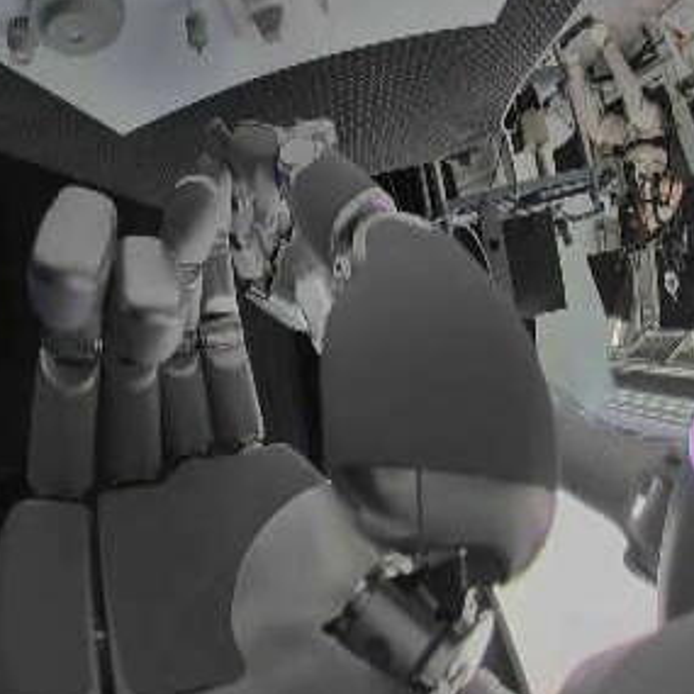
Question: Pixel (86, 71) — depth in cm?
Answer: 15.0

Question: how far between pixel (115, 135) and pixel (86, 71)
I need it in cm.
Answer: 10.9

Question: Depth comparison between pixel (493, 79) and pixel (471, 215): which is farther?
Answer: pixel (471, 215)

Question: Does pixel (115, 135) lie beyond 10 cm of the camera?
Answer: Yes

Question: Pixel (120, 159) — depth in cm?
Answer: 30.0

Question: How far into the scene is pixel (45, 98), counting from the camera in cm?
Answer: 15.2

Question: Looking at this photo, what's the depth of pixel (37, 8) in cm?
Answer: 7.7

